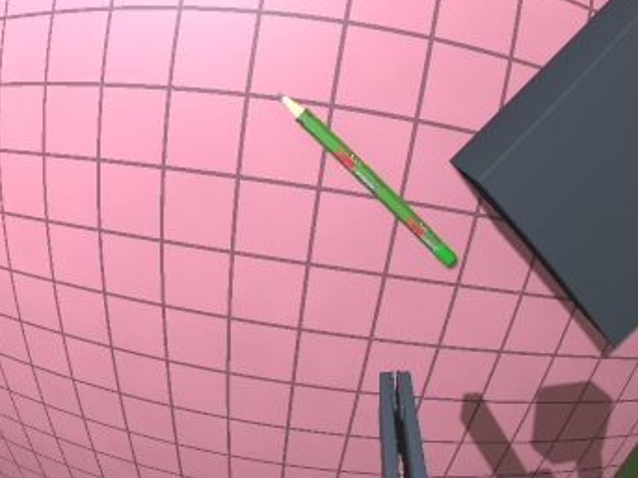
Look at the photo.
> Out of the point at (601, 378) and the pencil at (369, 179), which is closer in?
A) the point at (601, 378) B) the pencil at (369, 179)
B)
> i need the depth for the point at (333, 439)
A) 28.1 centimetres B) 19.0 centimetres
A)
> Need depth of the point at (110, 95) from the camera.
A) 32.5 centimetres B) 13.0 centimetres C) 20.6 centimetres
C)
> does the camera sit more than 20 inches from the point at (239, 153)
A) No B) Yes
A)
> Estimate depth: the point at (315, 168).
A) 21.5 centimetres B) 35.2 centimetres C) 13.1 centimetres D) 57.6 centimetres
A)
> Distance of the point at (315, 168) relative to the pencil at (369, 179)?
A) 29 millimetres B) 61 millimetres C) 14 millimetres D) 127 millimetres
A)
